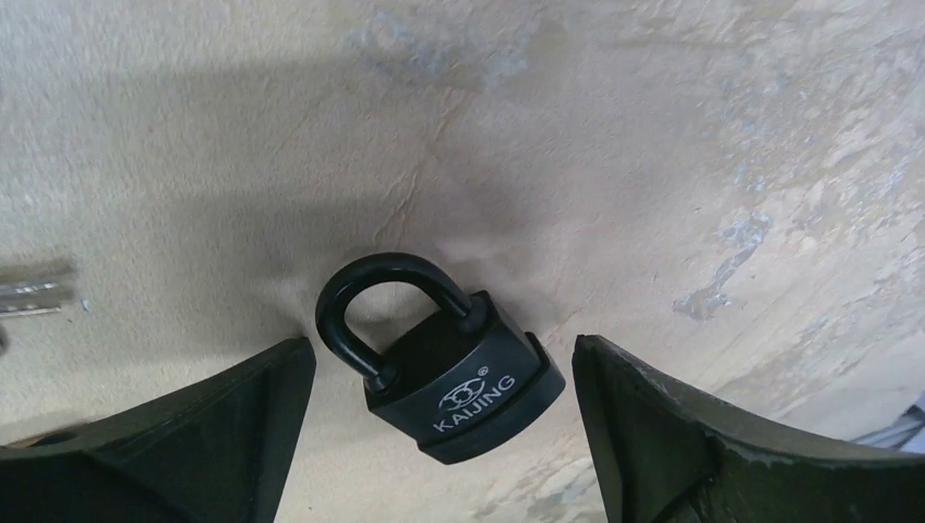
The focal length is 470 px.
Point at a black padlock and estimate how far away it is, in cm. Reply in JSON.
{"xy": [458, 371], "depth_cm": 14.4}
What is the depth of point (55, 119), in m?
0.094
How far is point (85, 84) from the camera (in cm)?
9.2
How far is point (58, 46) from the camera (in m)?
0.087
